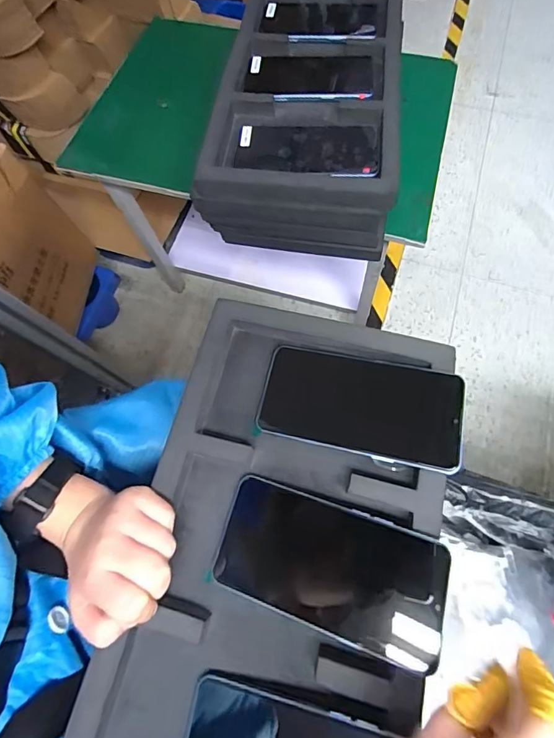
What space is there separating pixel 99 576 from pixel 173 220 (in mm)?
902

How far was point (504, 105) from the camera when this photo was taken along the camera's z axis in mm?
1209

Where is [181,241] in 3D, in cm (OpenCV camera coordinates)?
(-23.4, -32.8, 106.5)

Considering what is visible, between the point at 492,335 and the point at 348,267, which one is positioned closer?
the point at 348,267

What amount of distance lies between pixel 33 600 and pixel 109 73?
3.510ft

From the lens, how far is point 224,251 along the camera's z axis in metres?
1.06

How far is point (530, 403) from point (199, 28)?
41.58 inches

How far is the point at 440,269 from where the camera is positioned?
110.3cm

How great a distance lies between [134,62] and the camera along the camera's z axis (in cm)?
72.1

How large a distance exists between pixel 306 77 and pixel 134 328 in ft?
2.59

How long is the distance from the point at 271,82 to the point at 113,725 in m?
0.63

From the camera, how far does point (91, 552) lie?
1.147ft

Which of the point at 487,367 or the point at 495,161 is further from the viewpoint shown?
the point at 495,161

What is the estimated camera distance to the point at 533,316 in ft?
3.45

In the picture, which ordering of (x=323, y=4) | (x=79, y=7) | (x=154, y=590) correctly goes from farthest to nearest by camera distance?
(x=79, y=7) > (x=323, y=4) > (x=154, y=590)

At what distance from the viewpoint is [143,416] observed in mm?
521

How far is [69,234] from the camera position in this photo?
2.946ft

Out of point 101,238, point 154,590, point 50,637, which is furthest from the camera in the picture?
point 101,238

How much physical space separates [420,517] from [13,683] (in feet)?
1.06

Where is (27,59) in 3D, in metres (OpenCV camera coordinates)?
(-0.505, -0.631, 0.803)

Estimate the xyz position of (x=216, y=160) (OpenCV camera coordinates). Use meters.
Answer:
(-0.067, -0.236, 0.459)

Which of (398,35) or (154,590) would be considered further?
(398,35)

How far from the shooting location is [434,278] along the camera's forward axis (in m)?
1.11
